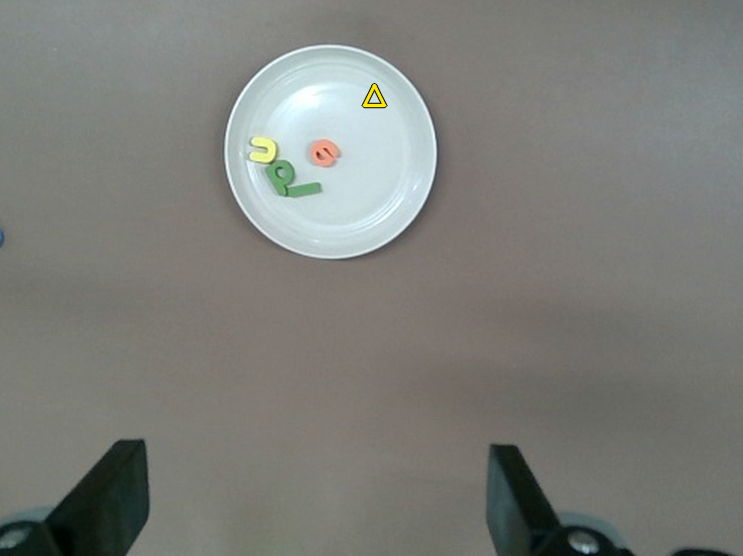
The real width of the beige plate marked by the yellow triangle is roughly 20.0 centimeters.
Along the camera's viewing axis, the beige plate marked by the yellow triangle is 54.7 centimeters out.
